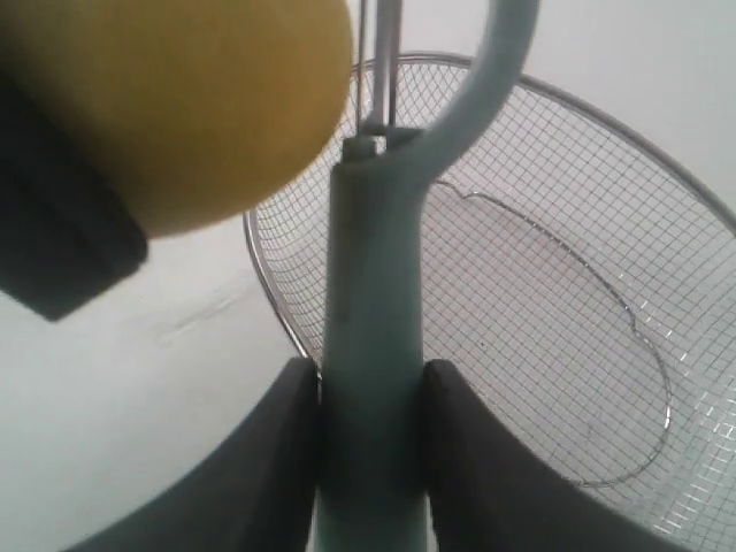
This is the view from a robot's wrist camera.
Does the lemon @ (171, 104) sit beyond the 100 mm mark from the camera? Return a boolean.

false

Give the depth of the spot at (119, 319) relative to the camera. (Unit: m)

0.323 m

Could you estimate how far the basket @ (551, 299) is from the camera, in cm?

34.1 cm

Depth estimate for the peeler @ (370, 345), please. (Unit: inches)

4.0 in

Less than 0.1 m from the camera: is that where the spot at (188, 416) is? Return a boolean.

false

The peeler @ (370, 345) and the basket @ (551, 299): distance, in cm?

26.3 cm

